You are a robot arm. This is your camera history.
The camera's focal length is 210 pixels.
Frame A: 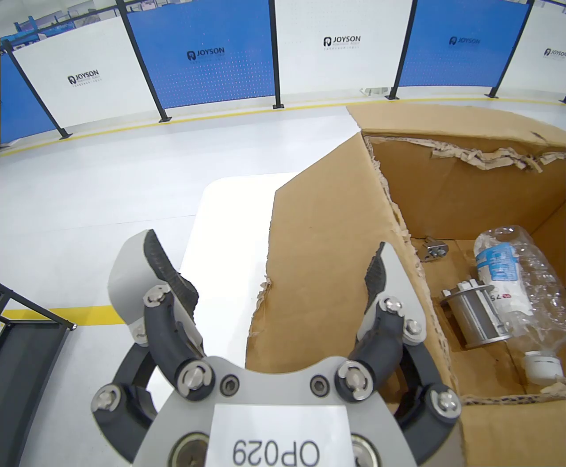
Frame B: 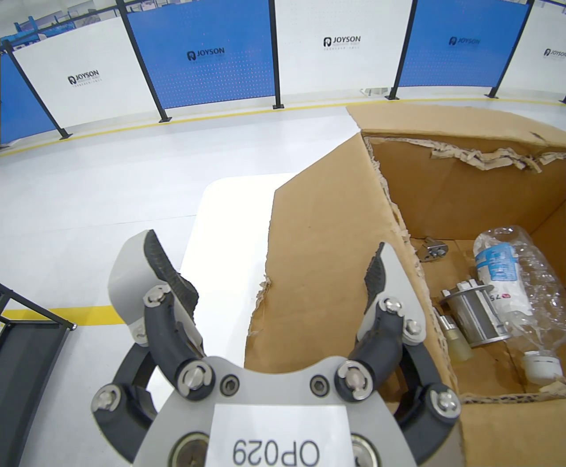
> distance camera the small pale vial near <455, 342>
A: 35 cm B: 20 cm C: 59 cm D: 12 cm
B
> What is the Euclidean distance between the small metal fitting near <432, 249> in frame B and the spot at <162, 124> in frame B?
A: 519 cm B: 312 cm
B
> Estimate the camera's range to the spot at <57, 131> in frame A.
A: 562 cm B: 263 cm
B
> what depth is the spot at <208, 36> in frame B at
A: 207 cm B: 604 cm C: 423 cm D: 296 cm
A
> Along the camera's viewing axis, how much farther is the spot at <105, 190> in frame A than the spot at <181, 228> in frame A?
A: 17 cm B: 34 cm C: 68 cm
B
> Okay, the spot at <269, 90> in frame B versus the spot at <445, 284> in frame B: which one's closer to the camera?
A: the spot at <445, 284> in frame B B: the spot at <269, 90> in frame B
A
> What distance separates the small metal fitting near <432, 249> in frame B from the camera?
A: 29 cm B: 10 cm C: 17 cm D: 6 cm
A
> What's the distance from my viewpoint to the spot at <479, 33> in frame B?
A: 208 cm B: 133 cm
A
